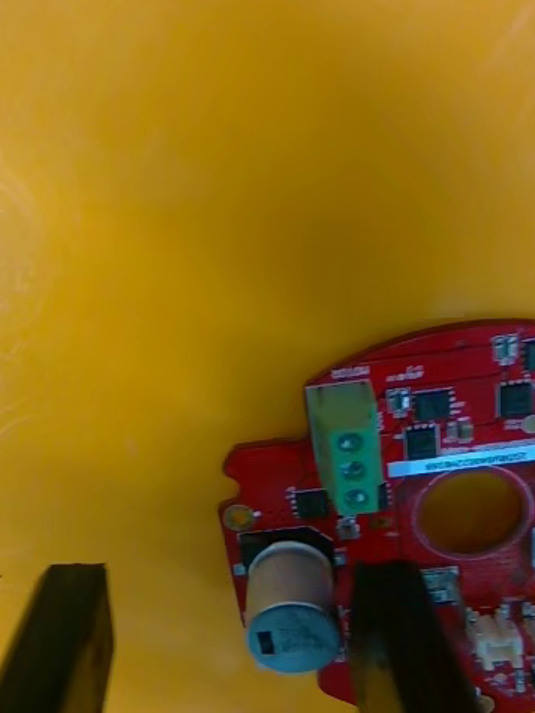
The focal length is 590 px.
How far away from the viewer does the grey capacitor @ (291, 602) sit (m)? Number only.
0.098

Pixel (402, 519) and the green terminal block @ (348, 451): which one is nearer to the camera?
green terminal block @ (348, 451)

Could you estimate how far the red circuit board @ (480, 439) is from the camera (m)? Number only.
0.104

